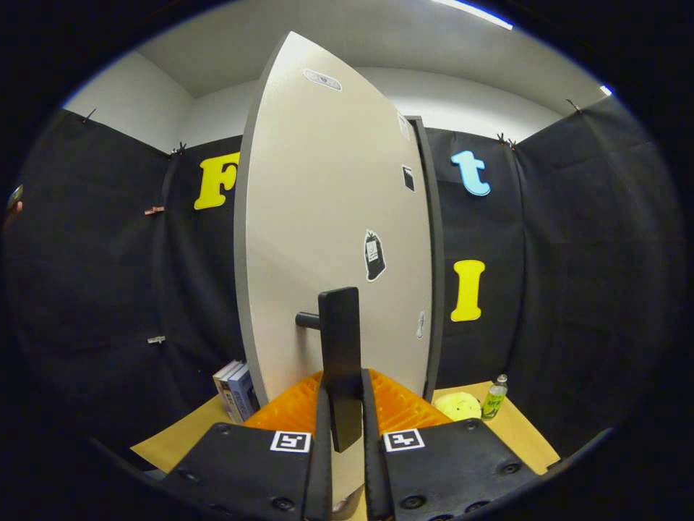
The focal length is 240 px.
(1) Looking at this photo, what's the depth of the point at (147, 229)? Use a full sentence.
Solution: The point at (147, 229) appears at a camera distance of 32.2 in.
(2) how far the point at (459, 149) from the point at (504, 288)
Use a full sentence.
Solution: The 3D distance between the point at (459, 149) and the point at (504, 288) comes to 31.2 in.
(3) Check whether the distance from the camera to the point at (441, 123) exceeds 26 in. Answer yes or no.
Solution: yes
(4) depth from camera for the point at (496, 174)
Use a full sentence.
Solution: The distance between the lens and the point at (496, 174) is 36.4 in.
